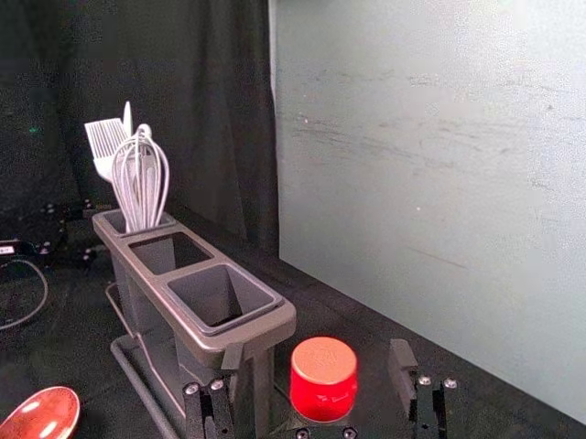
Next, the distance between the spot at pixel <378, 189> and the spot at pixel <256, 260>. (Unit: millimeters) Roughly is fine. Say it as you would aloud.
Three hundred thirty-nine millimetres
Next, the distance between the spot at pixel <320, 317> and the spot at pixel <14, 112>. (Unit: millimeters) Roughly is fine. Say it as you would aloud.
Six hundred ninety-eight millimetres
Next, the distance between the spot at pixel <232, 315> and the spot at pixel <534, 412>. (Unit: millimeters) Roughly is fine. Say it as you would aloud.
Two hundred ninety-six millimetres
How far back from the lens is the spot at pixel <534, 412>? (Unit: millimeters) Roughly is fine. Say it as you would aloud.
Three hundred thirty millimetres
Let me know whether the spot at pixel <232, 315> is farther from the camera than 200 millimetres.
Yes
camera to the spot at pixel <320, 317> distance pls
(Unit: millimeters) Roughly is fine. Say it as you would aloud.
Four hundred fifty-five millimetres
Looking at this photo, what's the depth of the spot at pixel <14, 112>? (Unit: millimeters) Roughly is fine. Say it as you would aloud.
Six hundred eighty-seven millimetres
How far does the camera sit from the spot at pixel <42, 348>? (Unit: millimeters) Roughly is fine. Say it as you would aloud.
Three hundred ninety-seven millimetres
